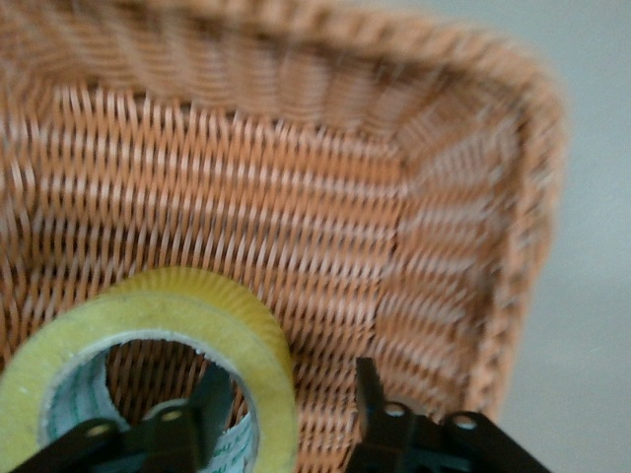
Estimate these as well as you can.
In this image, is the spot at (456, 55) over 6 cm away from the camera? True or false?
True.
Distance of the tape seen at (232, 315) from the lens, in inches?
Its depth is about 5.3 in.
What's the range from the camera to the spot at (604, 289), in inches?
It's 8.2 in away.
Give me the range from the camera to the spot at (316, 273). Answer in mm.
189 mm or so.
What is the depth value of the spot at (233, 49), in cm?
Around 14.7 cm.
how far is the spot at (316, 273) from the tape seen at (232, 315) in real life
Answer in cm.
Around 6.2 cm.
